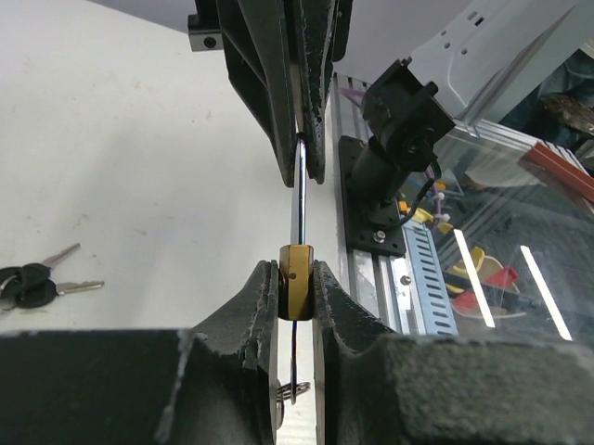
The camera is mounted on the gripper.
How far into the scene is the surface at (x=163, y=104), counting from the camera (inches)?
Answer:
17.3in.
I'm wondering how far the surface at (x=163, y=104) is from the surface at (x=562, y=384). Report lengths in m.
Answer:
0.476m.
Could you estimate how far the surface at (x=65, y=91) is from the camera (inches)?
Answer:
15.7in.
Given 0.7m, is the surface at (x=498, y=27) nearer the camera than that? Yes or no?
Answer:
Yes.
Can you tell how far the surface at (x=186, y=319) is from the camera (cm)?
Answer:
27.9cm.
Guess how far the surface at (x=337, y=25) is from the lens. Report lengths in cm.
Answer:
17.2cm.
